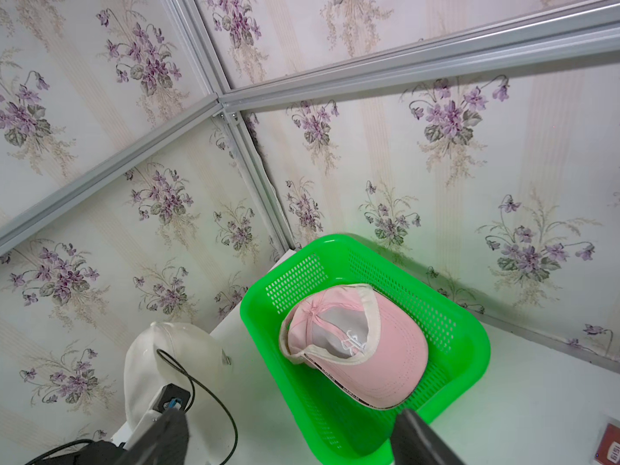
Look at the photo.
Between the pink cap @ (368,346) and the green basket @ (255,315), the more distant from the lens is the green basket.
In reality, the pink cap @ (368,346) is 17.1 cm wide.
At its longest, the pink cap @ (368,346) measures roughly 24.5 cm.
